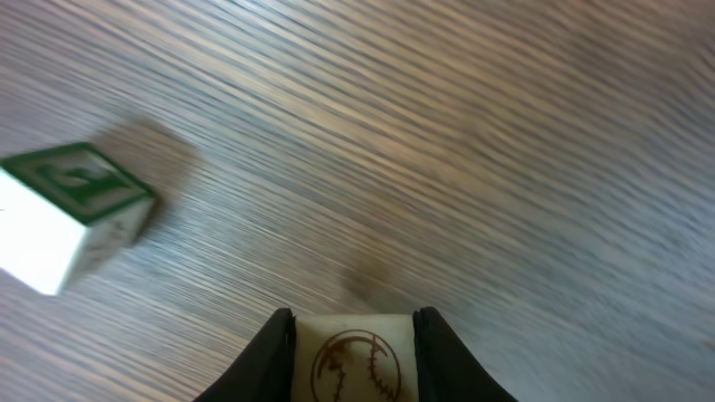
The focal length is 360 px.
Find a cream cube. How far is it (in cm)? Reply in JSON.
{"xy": [75, 202], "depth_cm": 9.9}
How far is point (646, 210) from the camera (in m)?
0.104
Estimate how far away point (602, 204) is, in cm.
10.5
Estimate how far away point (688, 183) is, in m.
0.100
